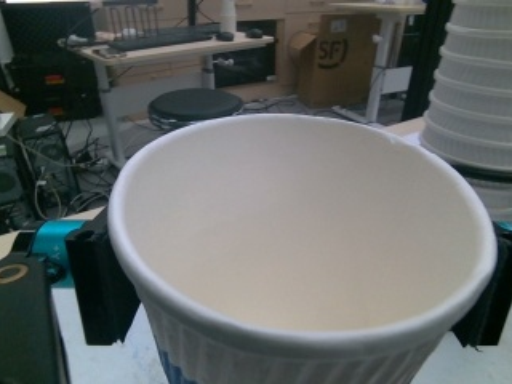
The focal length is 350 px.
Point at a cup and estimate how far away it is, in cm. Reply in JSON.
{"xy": [301, 264], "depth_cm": 10.7}
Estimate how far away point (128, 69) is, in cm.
181.5
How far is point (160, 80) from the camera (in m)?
1.83
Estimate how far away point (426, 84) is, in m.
1.31
